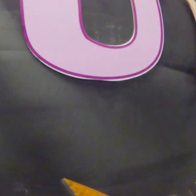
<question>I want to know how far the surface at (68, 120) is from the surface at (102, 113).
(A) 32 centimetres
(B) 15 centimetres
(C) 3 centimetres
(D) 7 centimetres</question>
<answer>D</answer>
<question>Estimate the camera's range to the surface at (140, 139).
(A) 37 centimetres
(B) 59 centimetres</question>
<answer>A</answer>
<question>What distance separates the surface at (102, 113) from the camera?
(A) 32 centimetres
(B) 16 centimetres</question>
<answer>A</answer>
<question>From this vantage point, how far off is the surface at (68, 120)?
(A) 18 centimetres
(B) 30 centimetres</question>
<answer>B</answer>
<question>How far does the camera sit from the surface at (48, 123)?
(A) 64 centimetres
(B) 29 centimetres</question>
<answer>B</answer>
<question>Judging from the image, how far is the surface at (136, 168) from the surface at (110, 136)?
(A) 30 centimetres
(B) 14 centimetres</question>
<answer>B</answer>
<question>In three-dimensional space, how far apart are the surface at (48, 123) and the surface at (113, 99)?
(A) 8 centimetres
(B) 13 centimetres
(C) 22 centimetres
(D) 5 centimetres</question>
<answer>B</answer>
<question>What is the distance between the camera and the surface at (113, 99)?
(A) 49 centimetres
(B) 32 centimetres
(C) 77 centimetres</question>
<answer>B</answer>
